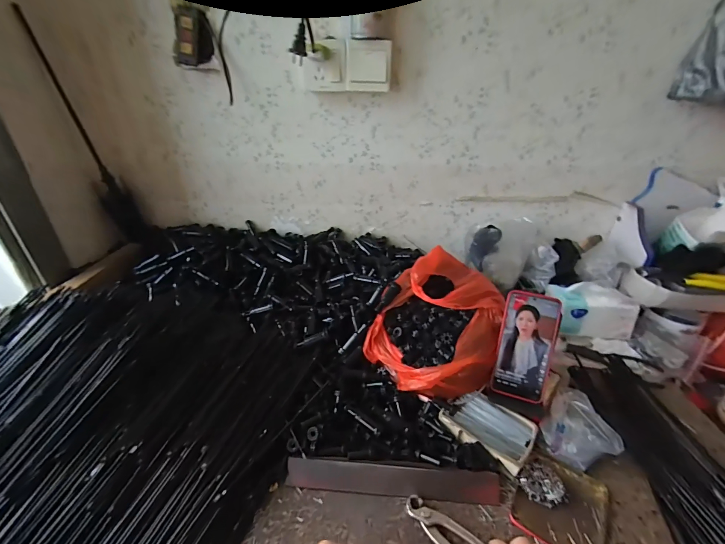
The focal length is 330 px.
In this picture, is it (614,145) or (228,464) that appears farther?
(614,145)

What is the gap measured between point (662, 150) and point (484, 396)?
0.684m

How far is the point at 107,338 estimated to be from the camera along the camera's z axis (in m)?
0.494

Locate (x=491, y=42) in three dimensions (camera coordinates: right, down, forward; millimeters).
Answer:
(249, -444, 637)

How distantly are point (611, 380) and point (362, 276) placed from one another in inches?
20.17

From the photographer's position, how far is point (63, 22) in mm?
618

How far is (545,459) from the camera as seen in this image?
1.599 ft

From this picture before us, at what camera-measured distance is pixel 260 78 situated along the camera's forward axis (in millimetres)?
687

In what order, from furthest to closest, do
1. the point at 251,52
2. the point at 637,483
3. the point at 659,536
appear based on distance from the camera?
1. the point at 251,52
2. the point at 637,483
3. the point at 659,536

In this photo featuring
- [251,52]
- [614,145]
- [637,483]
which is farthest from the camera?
[614,145]

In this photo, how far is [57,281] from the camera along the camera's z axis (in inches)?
26.37

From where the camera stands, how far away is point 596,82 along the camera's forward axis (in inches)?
26.60

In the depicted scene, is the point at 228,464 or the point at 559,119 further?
the point at 559,119

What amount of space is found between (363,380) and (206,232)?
0.554 m

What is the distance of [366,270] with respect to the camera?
0.736m

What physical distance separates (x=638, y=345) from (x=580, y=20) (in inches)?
25.16

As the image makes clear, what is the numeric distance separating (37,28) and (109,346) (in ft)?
1.992

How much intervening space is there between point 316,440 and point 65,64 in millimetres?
849

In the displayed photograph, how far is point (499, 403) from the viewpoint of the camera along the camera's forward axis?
0.532 m

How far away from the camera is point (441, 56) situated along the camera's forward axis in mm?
657

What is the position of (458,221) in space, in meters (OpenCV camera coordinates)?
(0.238, -0.126, 0.821)

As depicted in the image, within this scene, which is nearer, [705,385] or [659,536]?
[659,536]

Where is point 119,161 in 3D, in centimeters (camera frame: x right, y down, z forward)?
(-56.1, -25.5, 75.8)
